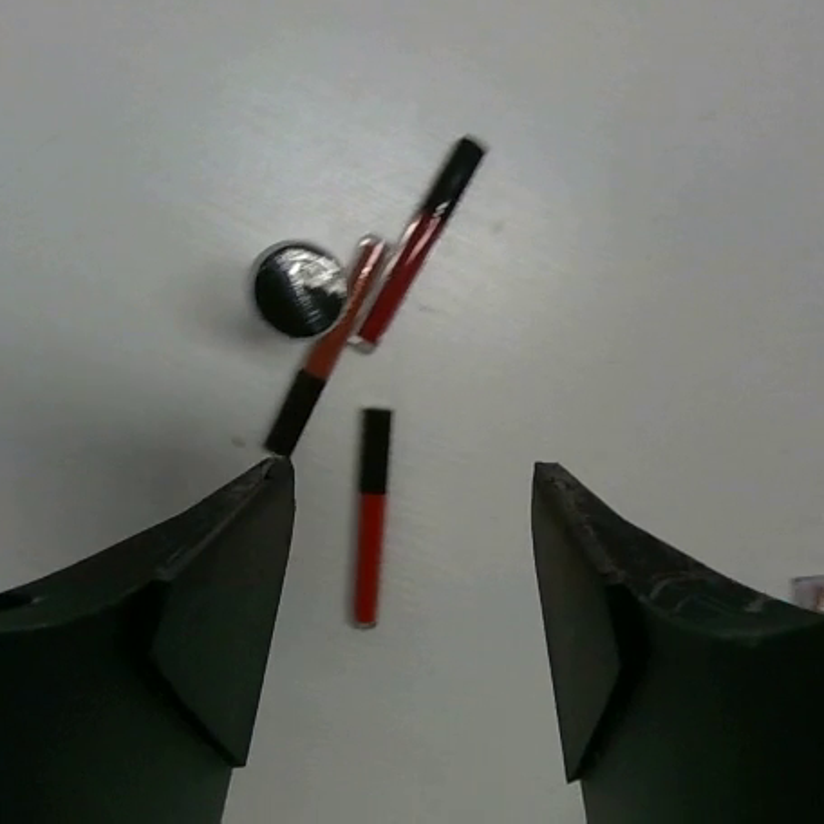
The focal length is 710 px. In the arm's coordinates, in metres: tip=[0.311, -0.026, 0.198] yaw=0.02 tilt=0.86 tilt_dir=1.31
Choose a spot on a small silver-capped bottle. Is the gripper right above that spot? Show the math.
Small silver-capped bottle: pixel (297, 288)
Spot straight below the gripper: (307, 408)
Offset right in the picture ≈ -0.013 m
Offset up in the picture ≈ 0.046 m
Picture right, in the arm's axes = (cos(yaw), sin(yaw)) = (cos(0.02), sin(0.02)) = (1.000, 0.020)
Picture up, in the arm's axes = (-sin(yaw), cos(yaw)) = (-0.020, 1.000)
Move = offset right × picture right + offset up × picture up = -0.013 × (1.000, 0.020) + 0.046 × (-0.020, 1.000) = (-0.014, 0.046) m
Target = tip + move = (0.311, -0.026) + (-0.014, 0.046) = (0.297, 0.020) m
Distance to move = √((-0.014)² + 0.046²) = 0.048 m
Lined up (within 0.02 m)? 0.048 ≥ 0.02, so no
